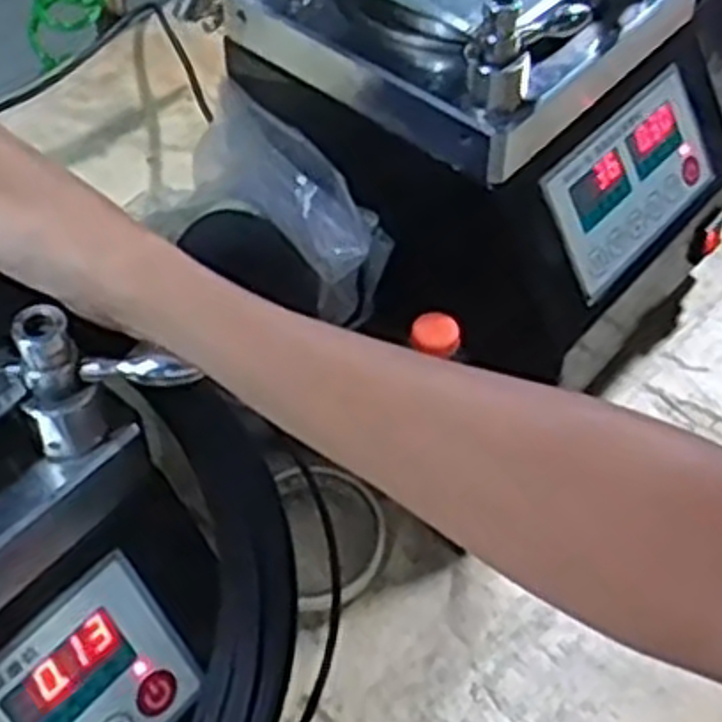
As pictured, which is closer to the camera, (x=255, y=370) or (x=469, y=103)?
(x=255, y=370)

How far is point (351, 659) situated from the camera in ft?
2.081

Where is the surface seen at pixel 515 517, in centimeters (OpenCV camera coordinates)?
(5.5, 5.4, 38.8)

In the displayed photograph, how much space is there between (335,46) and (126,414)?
0.275m

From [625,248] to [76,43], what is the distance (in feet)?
1.935

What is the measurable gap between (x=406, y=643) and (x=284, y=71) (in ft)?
1.137

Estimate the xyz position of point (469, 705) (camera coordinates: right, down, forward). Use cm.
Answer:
(6.1, 18.8, 62.2)

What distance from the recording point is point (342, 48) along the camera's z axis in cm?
61.4

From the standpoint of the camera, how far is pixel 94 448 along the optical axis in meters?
0.449

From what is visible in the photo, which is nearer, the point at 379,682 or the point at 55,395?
the point at 55,395

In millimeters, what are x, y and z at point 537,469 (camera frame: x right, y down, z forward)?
(62, 37, 383)

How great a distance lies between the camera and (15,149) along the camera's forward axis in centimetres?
41.8

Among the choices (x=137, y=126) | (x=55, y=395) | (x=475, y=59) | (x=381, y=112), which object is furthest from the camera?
(x=137, y=126)

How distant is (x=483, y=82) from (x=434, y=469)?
24.7 cm

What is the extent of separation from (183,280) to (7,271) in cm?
6.9

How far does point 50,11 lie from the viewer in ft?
3.069

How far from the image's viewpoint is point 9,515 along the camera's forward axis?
429mm

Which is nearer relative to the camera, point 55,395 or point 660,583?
point 660,583

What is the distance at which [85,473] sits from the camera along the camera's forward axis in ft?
1.456

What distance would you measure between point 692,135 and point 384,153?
0.211 metres

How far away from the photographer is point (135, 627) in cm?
48.7

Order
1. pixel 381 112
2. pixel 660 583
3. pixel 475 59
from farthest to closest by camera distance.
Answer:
1. pixel 381 112
2. pixel 475 59
3. pixel 660 583

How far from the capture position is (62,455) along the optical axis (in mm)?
440
